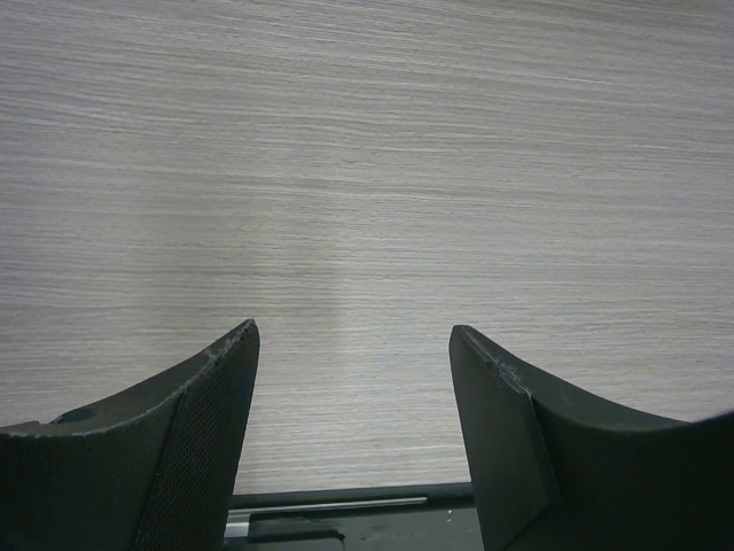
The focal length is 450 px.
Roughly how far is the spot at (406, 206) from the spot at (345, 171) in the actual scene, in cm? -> 5.3
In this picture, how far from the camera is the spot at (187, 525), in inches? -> 3.4
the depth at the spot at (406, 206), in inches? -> 13.6
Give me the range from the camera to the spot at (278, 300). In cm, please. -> 32.8
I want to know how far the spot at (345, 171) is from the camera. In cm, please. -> 33.7
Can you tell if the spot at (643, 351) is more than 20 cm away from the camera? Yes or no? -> yes
